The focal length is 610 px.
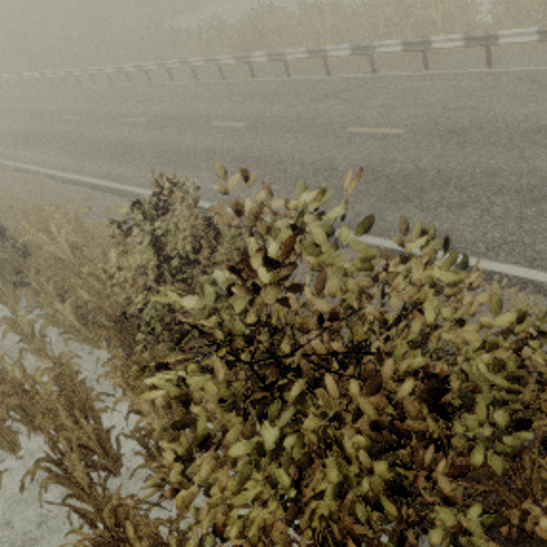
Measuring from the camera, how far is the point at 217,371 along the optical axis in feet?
15.9

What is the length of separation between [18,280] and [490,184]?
33.2 ft

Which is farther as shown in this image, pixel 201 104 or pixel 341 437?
pixel 201 104

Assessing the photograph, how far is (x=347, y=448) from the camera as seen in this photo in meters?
3.30

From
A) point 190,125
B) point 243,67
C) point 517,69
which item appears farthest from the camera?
point 243,67

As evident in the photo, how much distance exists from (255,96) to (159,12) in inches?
1240

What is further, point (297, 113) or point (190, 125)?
point (190, 125)

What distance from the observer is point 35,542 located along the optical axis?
7815mm

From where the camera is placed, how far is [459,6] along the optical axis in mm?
18704

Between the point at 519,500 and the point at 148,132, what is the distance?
18666mm

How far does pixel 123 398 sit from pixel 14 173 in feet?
61.1

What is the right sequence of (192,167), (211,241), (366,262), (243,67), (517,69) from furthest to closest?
1. (243,67)
2. (192,167)
3. (517,69)
4. (211,241)
5. (366,262)

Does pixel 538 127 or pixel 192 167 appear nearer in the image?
pixel 538 127

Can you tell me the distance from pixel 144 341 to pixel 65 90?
1173 inches

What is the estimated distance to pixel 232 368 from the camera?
505cm

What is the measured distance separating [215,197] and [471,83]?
6.66m

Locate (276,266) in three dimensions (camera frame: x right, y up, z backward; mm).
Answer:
(27, 18, -3661)

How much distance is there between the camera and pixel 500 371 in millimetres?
3641

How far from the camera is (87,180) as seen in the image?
19466mm

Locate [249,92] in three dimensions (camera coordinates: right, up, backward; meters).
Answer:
(-0.70, 5.76, -21.41)

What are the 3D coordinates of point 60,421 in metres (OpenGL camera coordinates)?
(-2.64, -1.88, -7.60)
